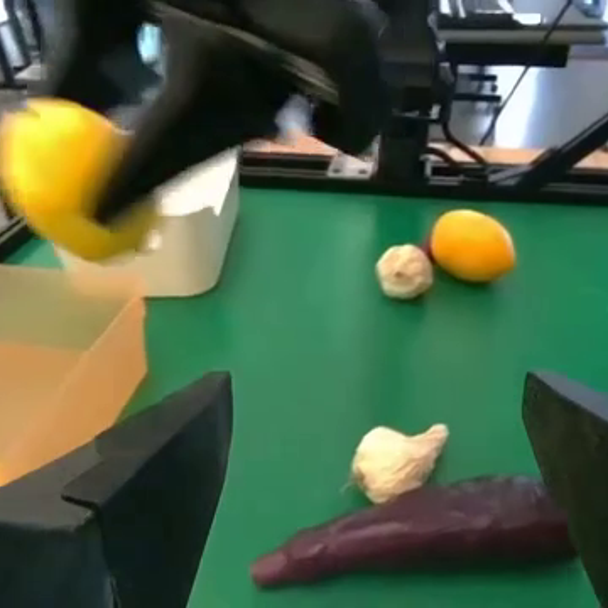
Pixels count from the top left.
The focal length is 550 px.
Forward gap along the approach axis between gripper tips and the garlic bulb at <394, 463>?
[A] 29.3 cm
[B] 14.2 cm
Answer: [B]
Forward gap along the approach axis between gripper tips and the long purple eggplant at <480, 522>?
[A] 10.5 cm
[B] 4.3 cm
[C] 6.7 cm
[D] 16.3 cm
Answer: [A]
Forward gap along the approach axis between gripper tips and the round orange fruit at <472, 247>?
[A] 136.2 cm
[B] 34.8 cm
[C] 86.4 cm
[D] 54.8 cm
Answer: [B]
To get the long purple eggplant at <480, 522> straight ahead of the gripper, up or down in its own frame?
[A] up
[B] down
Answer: [B]
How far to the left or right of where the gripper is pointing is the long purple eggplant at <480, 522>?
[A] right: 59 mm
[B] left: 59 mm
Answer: [A]
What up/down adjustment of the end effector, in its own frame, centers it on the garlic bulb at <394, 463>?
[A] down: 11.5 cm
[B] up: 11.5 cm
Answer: [A]
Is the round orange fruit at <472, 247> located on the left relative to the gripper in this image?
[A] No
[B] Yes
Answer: [A]
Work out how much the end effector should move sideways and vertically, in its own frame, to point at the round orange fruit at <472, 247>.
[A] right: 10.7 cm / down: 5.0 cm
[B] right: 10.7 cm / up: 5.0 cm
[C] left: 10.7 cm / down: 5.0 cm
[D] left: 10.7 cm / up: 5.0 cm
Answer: [A]
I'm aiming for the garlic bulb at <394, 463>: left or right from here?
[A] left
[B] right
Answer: [B]
